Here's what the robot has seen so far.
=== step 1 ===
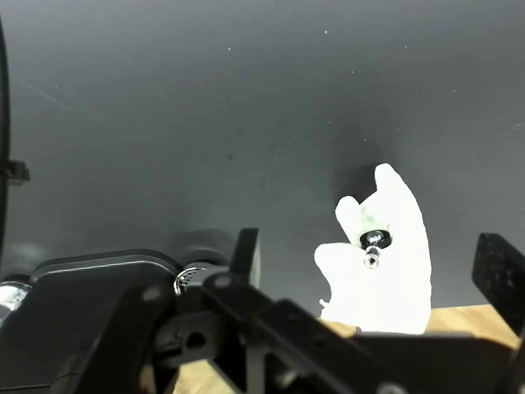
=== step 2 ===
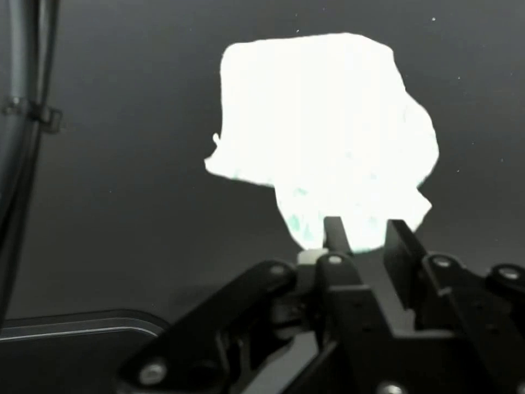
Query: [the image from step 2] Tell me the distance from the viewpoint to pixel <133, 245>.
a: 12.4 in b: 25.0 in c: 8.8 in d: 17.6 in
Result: d
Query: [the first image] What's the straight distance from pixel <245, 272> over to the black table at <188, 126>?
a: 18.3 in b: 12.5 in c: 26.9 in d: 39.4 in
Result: a
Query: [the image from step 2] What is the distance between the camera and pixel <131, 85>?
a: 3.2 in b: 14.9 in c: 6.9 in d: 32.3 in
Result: b
